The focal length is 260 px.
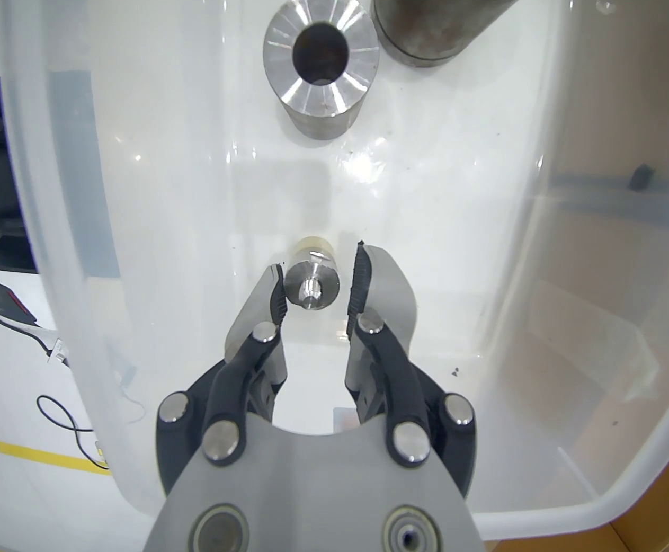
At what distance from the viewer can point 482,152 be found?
130 mm

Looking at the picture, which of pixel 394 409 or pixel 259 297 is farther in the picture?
pixel 259 297

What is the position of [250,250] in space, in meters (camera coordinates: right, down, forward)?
(-0.051, -0.016, 0.149)

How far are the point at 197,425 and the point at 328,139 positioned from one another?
0.13 meters

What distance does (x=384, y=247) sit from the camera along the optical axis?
150 mm

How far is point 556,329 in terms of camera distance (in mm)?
124

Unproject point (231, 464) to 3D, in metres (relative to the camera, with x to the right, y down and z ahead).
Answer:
(-0.022, 0.041, 0.054)

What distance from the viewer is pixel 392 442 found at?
0.06 metres

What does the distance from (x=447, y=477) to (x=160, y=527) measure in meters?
0.06

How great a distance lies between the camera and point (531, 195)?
0.444 feet

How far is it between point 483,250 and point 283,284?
11.9 centimetres

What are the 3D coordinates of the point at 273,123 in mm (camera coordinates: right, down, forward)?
(-32, -79, 124)

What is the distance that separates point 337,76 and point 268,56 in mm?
23

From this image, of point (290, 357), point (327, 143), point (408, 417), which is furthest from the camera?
point (290, 357)

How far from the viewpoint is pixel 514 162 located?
131 mm

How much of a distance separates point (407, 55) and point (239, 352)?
138mm

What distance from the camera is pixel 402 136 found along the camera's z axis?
0.417 feet

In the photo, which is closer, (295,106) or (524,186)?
(295,106)

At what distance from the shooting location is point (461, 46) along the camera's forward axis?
0.10 meters

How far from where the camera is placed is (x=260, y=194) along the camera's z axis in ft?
0.45

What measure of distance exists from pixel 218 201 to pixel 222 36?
8.0 cm

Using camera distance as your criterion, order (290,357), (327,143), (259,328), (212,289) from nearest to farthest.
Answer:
1. (259,328)
2. (327,143)
3. (212,289)
4. (290,357)

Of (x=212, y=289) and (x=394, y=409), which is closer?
(x=394, y=409)
